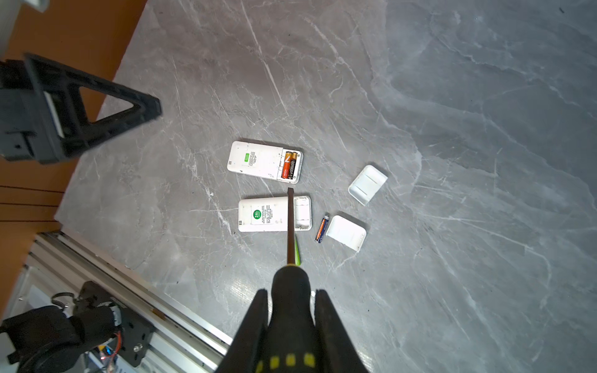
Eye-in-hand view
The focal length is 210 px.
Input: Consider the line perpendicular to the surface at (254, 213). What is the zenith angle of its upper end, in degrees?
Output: about 1°
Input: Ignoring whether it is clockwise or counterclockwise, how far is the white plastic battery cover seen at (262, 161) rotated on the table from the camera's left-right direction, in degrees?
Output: about 12°
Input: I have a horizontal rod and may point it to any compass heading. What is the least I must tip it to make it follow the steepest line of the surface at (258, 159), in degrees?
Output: about 1°
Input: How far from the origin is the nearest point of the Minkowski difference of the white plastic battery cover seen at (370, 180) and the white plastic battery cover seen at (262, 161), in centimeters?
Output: about 8.7 centimetres
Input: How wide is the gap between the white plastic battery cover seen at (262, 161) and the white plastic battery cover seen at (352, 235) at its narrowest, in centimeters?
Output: about 8.2 centimetres
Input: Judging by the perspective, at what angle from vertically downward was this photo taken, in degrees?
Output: about 15°
